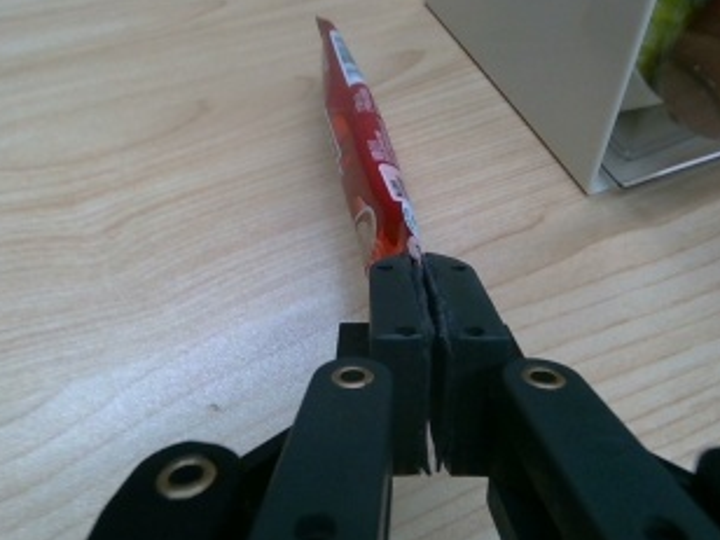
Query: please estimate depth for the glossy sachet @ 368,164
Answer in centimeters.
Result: ~13.4 cm
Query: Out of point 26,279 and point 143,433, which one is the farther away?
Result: point 26,279
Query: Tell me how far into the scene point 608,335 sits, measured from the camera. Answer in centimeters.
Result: ~15.3 cm
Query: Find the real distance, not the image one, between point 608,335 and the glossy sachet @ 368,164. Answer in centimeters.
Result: ~9.0 cm
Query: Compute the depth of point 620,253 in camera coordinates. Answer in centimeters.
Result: ~16.9 cm
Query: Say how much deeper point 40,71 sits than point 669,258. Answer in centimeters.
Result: ~2.9 cm
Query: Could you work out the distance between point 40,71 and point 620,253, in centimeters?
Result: ~22.5 cm
